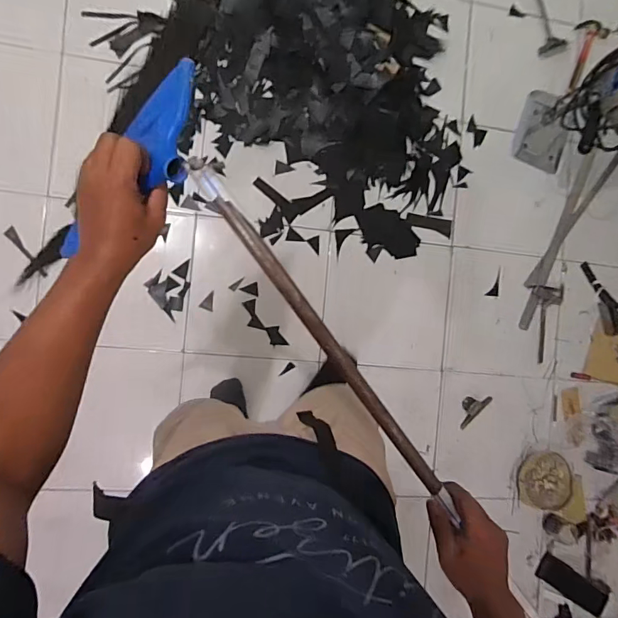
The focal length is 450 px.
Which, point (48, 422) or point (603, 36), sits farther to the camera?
point (603, 36)

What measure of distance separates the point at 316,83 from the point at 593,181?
95.3 cm

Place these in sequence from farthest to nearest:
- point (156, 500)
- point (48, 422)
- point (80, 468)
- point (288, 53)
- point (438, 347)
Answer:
1. point (438, 347)
2. point (288, 53)
3. point (80, 468)
4. point (156, 500)
5. point (48, 422)

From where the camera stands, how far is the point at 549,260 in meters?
1.48

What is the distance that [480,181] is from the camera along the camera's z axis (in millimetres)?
1440

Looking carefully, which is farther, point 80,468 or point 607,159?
point 607,159

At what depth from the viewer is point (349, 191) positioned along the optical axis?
1356 mm

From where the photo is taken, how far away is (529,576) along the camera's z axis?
1.50 m

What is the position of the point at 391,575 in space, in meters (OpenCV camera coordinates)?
(0.059, 0.191, 0.322)

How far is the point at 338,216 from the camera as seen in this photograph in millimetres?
1359

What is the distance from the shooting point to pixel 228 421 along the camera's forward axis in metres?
0.65

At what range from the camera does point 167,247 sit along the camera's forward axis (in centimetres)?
126.3

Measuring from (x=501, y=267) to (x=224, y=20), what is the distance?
43.89 inches

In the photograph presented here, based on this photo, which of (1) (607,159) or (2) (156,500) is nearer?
(2) (156,500)

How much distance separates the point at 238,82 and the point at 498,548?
128.3cm

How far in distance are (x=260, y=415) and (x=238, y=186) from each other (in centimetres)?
67.0

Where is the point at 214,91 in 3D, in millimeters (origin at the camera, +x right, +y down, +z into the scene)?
(-270, -622, 1289)

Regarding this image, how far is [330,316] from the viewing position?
4.480 ft

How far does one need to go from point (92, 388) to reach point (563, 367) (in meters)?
1.44

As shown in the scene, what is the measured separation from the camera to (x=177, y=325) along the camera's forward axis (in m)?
1.29

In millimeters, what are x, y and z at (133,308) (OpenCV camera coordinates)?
(-490, -3, 1259)

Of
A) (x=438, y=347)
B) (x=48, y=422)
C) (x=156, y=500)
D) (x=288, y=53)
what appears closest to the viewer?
(x=48, y=422)

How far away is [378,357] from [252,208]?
586 millimetres
